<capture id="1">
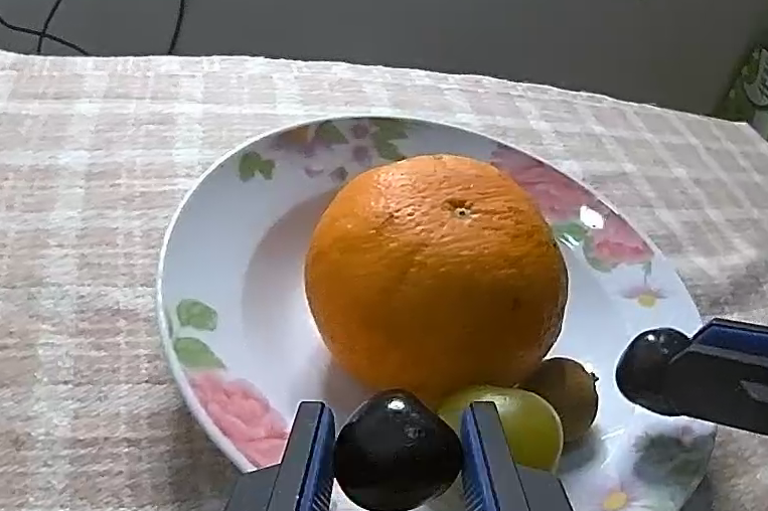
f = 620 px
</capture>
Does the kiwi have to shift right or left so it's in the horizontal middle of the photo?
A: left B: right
A: left
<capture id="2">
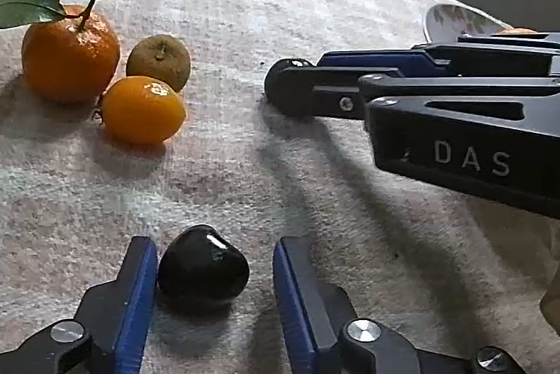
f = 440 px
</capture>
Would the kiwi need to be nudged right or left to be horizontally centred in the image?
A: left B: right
B: right
